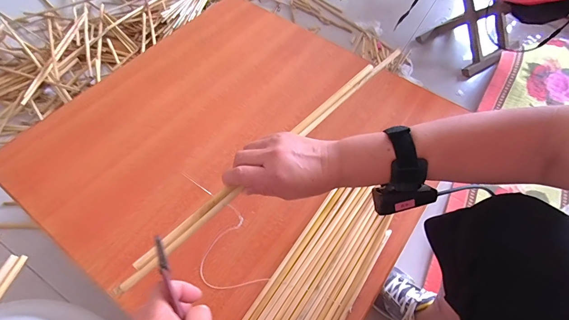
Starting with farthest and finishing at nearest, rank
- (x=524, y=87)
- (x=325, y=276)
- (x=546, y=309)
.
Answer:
1. (x=524, y=87)
2. (x=325, y=276)
3. (x=546, y=309)

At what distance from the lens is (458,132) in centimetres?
32.7

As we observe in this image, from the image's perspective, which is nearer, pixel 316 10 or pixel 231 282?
pixel 231 282

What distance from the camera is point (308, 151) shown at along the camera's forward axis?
0.359 meters

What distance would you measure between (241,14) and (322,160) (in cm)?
62.8

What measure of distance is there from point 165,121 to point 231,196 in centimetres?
35.3

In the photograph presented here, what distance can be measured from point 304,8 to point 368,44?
309 millimetres

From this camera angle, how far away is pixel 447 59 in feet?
3.706

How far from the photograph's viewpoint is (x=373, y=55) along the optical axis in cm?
111.9

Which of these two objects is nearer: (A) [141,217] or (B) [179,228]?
(B) [179,228]

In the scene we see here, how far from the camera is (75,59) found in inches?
40.21

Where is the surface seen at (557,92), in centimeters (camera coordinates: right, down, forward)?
(85.1, -20.9, 99.0)

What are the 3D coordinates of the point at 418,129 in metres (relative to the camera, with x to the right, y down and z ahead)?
(0.148, -0.033, 0.350)

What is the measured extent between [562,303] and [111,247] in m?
0.590

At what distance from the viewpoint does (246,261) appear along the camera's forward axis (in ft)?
1.683

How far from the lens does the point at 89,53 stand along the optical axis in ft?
3.324

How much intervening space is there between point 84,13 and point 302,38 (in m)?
0.895

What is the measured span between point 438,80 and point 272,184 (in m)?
0.966

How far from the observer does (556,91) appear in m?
0.990

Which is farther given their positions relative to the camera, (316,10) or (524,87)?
(316,10)

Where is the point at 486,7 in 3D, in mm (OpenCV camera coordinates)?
(692, -522, 1089)

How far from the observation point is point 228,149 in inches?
24.49

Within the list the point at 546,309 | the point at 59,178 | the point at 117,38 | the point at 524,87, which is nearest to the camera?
the point at 546,309
